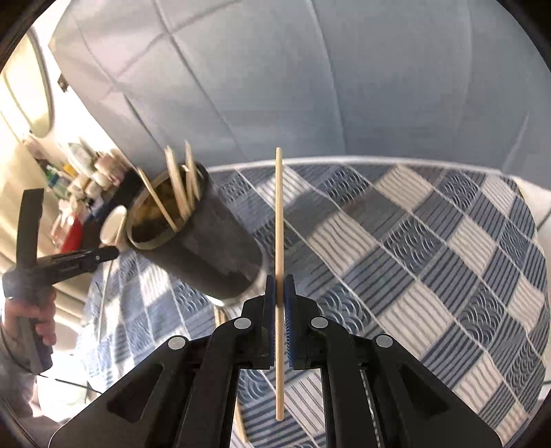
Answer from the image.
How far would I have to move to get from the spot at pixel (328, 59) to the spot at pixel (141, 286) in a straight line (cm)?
48.6 cm.

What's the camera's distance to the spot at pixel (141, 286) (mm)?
342 mm.

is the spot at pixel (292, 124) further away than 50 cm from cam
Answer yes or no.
No.

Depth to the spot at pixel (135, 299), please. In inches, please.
12.9 in.

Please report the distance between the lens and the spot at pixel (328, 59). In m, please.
0.200 m.

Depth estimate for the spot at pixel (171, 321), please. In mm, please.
284 mm.

